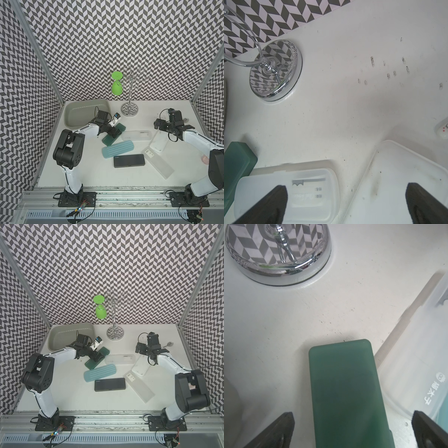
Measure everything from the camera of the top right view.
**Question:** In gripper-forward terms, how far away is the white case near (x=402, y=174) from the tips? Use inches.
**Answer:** 1.8 in

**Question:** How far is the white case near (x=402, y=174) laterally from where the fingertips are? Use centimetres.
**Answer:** Right 7.8 cm

